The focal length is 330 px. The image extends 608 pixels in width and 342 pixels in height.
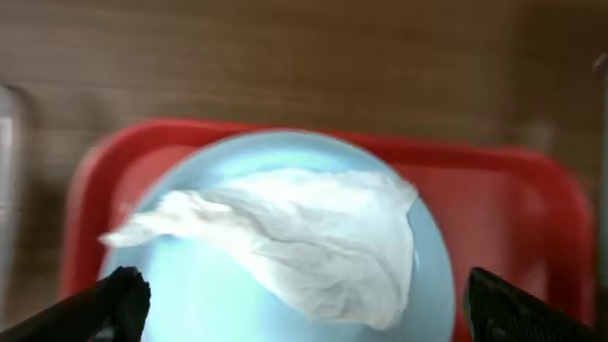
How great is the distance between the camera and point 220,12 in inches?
8.39

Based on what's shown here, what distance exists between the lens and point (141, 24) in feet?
0.678

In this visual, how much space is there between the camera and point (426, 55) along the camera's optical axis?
0.228 meters

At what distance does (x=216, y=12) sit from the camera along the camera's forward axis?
0.213m

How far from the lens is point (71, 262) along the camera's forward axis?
18.2 centimetres

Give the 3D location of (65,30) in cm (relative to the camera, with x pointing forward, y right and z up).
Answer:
(20.1, -14.6, 8.7)

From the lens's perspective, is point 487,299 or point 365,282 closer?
point 487,299

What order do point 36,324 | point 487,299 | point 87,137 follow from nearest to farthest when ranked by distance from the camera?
1. point 36,324
2. point 487,299
3. point 87,137

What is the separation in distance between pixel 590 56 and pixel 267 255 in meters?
0.276

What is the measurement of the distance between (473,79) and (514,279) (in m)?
0.141

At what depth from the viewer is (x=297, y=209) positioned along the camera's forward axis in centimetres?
20.6

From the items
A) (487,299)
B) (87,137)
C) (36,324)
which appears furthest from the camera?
(87,137)

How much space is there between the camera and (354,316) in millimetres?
207

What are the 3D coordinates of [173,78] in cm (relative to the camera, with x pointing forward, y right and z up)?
(20.7, -8.2, 5.8)

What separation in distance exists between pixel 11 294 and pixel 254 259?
0.453 feet

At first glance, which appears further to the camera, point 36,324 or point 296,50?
point 296,50

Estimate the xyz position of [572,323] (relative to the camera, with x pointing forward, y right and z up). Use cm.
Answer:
(6.2, 5.1, -2.9)

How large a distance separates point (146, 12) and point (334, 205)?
0.170 metres

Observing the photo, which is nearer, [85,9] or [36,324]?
[36,324]

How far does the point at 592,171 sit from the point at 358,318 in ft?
0.657

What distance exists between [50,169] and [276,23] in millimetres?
165

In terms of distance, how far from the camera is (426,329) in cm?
20.9

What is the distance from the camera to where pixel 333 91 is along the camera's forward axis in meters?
0.219
